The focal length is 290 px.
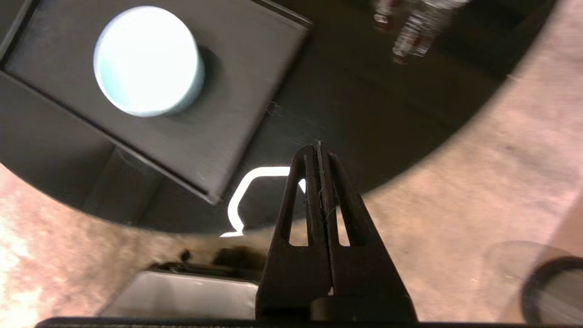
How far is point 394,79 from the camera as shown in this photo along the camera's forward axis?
35.8cm

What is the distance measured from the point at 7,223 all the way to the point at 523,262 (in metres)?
1.50

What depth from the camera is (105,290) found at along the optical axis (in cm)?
87.7

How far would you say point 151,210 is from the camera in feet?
1.26

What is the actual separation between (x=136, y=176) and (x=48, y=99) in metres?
0.18

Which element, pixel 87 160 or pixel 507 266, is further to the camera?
pixel 507 266

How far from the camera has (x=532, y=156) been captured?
28.76 inches

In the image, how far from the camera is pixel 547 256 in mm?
724

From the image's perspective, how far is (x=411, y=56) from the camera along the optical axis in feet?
1.17

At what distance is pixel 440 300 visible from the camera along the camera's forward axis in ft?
2.46

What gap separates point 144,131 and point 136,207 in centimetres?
10.0

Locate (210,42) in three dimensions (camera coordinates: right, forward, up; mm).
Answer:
(-109, 380, 160)

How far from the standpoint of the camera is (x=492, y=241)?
2.428ft

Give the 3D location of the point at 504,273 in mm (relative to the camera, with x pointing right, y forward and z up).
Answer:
(531, 733, -270)

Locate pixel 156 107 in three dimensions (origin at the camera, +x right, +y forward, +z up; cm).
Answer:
(-16.4, 34.9, 7.0)

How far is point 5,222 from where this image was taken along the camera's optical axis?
92.5 centimetres

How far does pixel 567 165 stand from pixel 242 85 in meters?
0.83

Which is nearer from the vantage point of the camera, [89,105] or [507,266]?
[89,105]

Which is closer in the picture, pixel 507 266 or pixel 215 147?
pixel 215 147

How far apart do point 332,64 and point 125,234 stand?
2.700ft

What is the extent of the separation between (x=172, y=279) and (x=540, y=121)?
3.158ft
